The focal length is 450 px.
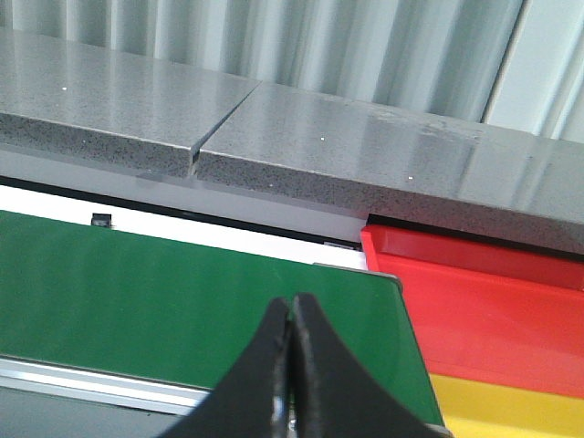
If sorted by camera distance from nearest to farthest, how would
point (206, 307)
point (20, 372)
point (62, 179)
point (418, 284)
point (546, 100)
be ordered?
point (20, 372), point (206, 307), point (418, 284), point (62, 179), point (546, 100)

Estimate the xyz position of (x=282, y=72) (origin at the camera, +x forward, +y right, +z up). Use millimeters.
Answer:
(1112, -17, 335)

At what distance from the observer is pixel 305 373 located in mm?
80

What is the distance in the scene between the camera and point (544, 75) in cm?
99.3

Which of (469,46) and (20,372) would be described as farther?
(469,46)

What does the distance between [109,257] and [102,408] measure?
11.9 centimetres

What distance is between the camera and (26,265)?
312mm

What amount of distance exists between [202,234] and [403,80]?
0.728 meters

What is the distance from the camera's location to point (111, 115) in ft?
1.902

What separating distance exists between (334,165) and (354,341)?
0.971 feet

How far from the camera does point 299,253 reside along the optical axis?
53.8cm

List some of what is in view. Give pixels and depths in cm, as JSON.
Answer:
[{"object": "red tray", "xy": [492, 293], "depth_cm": 53.0}, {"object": "yellow tray", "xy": [511, 401], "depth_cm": 34.4}]

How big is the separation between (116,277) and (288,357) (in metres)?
0.261

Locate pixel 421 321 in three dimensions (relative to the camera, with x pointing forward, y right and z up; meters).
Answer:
(0.450, 0.131, -0.113)

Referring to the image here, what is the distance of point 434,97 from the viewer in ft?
3.489

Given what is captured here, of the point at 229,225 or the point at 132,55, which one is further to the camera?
the point at 132,55

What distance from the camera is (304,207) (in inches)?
21.74

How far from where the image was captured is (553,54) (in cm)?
97.4
